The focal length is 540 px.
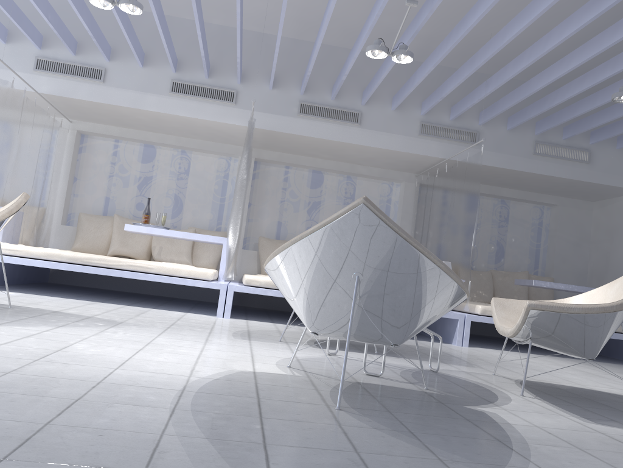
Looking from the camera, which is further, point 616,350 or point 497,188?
point 497,188

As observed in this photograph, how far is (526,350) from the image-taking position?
5.51 metres

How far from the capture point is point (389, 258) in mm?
2002

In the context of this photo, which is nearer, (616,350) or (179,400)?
(179,400)

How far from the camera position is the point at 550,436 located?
1882mm

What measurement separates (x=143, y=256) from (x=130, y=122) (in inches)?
63.2

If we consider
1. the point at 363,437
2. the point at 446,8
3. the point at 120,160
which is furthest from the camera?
the point at 120,160

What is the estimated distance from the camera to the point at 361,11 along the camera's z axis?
526cm

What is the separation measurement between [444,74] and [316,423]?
5.42 meters

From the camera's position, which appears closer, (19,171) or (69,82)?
(19,171)

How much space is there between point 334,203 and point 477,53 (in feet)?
9.70

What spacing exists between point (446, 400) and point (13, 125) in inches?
188

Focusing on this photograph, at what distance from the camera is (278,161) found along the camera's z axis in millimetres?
6940

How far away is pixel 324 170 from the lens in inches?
282

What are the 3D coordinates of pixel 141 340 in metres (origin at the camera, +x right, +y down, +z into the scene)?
(-0.90, 0.56, 2.85)

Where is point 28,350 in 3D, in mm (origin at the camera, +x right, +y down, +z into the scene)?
(-1154, 473, 2203)

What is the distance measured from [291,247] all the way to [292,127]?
405 centimetres

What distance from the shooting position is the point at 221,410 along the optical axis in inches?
65.1

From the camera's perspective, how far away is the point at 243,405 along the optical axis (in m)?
1.75

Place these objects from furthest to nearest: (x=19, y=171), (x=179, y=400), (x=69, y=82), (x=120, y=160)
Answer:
1. (x=120, y=160)
2. (x=69, y=82)
3. (x=19, y=171)
4. (x=179, y=400)

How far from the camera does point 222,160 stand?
23.1 feet

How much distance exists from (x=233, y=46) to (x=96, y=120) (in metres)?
1.98

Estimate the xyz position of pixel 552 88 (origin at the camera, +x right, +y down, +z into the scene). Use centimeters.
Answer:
(287, -173, 642)
